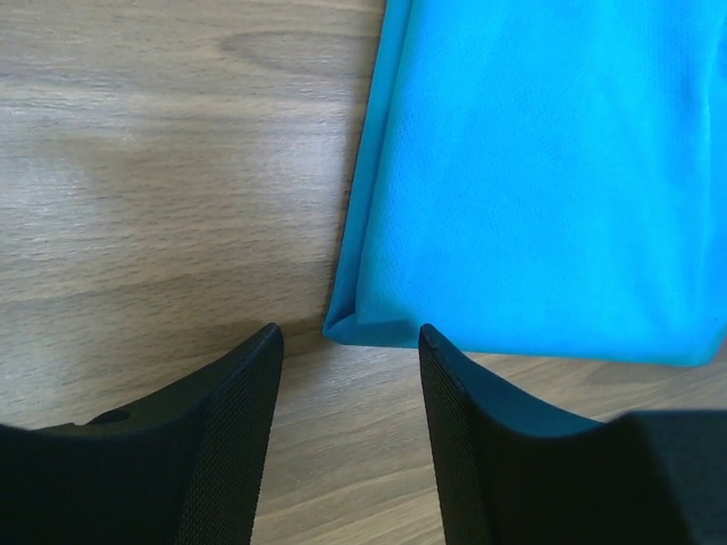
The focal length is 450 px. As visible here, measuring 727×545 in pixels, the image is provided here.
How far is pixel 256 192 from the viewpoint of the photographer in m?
0.141

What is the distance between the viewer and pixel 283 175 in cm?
14.3

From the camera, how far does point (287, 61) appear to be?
0.137 meters

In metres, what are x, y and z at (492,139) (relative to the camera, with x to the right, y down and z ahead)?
(0.046, -0.050, 0.160)

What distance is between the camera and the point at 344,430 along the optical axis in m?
0.172

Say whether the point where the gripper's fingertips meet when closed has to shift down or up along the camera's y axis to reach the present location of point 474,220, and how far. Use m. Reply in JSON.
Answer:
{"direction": "up", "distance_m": 0.040}

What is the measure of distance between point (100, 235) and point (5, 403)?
0.055 metres

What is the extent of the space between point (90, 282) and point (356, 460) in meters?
0.116

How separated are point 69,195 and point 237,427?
8.1 centimetres

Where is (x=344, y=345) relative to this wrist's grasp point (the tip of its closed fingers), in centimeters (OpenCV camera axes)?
(-0.2, 0.6, 1.5)

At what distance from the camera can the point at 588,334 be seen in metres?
0.193

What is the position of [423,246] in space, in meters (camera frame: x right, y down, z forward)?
(0.020, -0.011, 0.155)

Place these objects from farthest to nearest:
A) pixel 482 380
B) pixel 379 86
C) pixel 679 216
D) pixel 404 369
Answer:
pixel 679 216, pixel 404 369, pixel 379 86, pixel 482 380

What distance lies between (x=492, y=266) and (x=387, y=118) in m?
0.067

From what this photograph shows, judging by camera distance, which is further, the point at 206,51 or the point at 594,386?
the point at 594,386

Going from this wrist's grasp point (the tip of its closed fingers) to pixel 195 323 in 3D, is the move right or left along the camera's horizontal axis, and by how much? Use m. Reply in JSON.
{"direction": "left", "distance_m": 0.048}

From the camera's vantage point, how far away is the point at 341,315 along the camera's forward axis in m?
0.157

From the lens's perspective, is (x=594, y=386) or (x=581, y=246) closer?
(x=581, y=246)

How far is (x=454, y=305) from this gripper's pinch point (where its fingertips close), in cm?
4.2

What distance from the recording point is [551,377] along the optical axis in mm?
213

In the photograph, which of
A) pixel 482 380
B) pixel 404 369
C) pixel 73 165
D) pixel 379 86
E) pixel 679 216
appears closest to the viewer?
pixel 482 380

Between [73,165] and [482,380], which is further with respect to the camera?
[73,165]

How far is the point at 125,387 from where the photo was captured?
13.7 cm

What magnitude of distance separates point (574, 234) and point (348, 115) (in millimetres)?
105

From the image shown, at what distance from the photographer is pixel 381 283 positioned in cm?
15.2

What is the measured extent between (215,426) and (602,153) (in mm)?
179

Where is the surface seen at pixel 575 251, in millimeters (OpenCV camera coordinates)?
(87, -11, 184)
